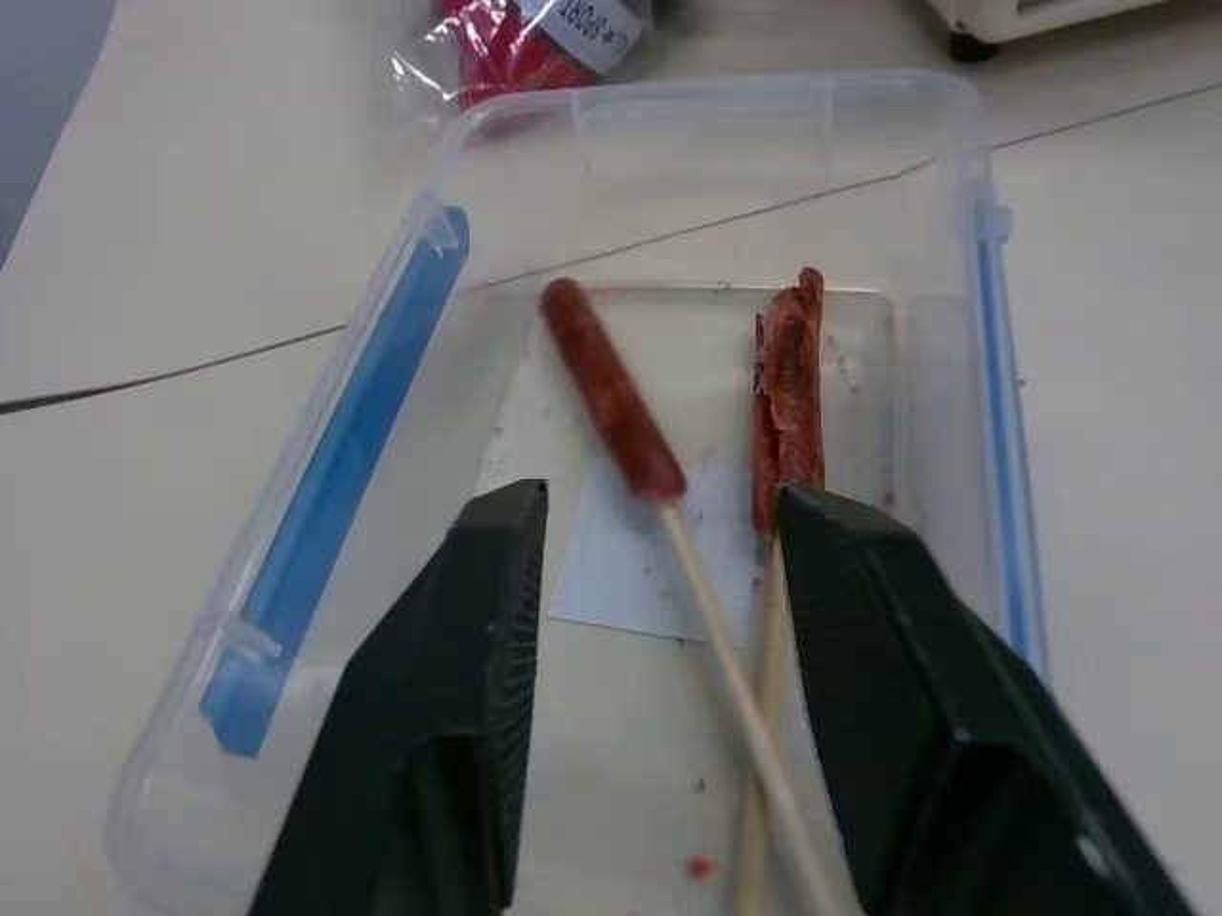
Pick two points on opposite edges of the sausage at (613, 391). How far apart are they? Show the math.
True size ≈ 1.5 cm
Edges: (587, 406), (631, 382)
Apparent size = sqrt((631 - 587)^2 + (406 - 382)^2) = 50 px
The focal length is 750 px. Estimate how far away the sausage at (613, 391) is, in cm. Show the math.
Distance = focal length * true size / apparent size = 750 * 1.5 / 50 = 22.5 cm
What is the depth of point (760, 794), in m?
0.162
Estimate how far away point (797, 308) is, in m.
0.229
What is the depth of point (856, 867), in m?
0.073
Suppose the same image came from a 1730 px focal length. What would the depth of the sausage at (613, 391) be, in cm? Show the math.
Distance = focal length * true size / apparent size = 1730 * 1.5 / 50 = 51.9 cm
